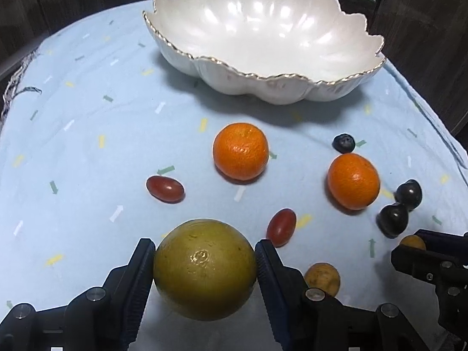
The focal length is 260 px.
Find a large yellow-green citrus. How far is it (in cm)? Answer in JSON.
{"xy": [205, 269], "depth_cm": 9.3}
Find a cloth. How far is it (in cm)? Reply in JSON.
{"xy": [80, 128], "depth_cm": 23.9}
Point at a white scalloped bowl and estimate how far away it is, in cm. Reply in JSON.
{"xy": [268, 83], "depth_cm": 19.0}
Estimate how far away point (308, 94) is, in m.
0.206
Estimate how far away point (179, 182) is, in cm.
20.8
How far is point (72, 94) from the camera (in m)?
0.267
